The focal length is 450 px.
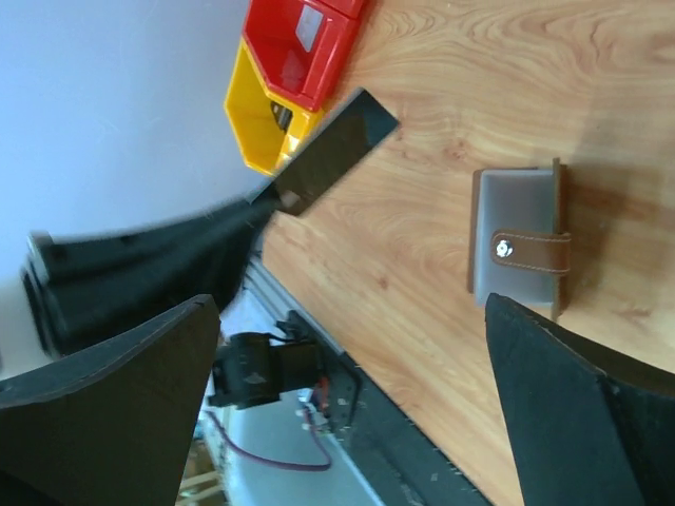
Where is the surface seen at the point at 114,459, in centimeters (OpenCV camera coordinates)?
(-4.1, 3.8, 8.4)

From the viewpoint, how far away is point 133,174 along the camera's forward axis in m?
0.706

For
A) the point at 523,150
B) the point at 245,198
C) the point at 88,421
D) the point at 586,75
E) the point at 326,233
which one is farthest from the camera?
the point at 326,233

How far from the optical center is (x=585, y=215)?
0.300m

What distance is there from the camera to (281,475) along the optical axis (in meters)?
0.764

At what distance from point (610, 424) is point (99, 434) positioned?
0.283 feet

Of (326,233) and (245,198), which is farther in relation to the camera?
(326,233)

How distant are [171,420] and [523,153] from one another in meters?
0.316

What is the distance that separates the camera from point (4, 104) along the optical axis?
60.0cm

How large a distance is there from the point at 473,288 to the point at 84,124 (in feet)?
1.928

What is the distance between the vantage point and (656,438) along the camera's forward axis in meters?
0.060

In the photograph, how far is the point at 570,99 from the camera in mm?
306

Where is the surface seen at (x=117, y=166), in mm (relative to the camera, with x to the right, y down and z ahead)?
(-332, -132, 691)

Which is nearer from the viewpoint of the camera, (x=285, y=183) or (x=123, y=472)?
(x=123, y=472)

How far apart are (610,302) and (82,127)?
0.685 metres

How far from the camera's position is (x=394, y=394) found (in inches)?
19.30

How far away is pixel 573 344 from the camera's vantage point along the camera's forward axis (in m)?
0.096
